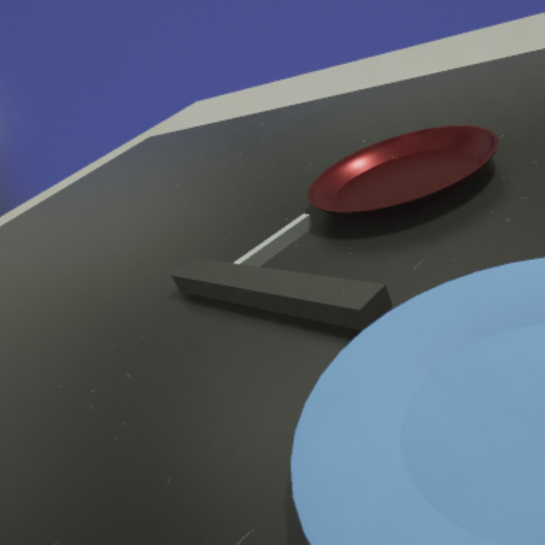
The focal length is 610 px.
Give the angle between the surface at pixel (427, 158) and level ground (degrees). 0
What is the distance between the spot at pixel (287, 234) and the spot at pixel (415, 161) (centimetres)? 16.7
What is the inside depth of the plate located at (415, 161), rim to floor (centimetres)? 1.7
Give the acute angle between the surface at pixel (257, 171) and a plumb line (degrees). 90
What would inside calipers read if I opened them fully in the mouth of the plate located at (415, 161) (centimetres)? 18.2
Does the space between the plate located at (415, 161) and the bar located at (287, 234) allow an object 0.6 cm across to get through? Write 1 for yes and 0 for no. 1
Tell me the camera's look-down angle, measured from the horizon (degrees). 25
